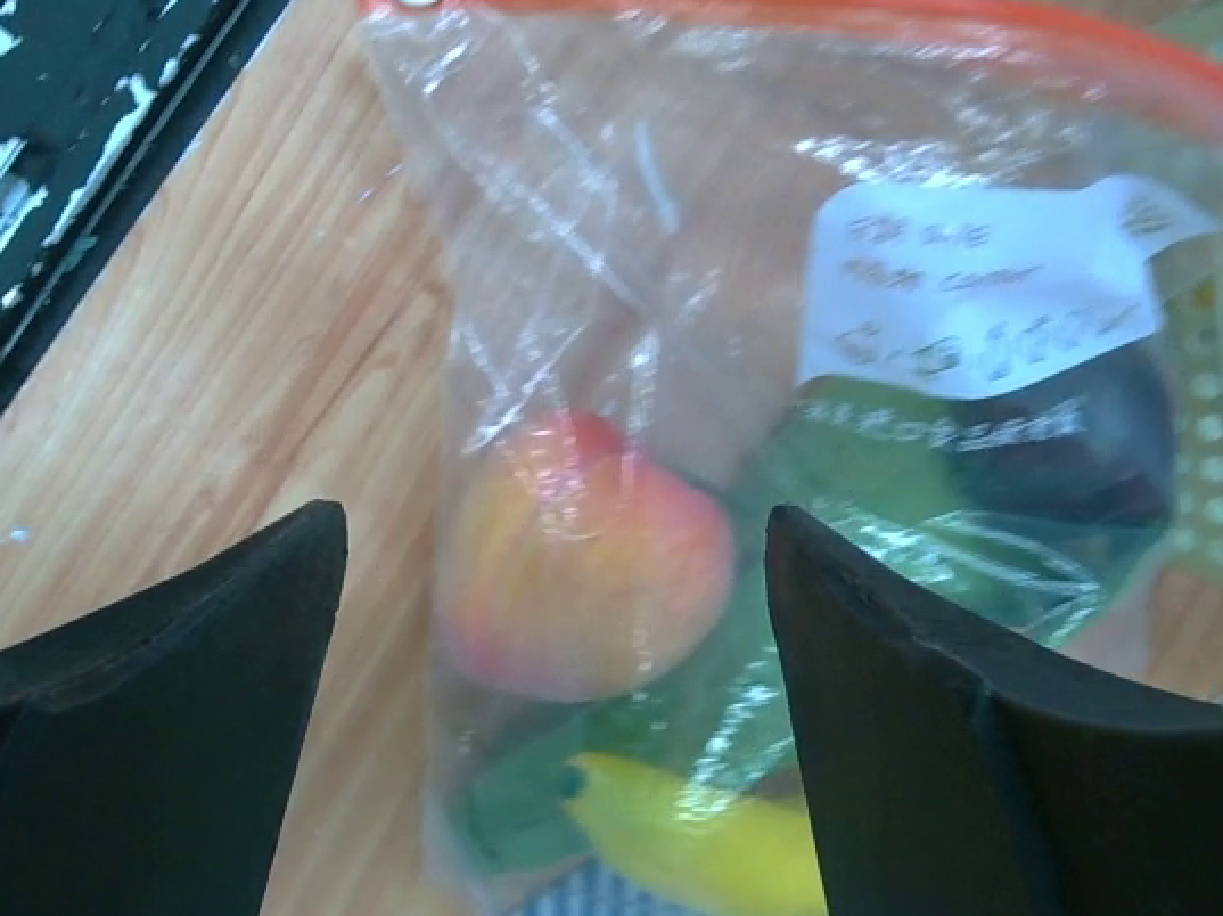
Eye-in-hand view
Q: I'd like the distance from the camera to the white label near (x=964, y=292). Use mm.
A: The camera is 203 mm from the white label near (x=964, y=292).
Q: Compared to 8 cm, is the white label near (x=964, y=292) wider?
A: no
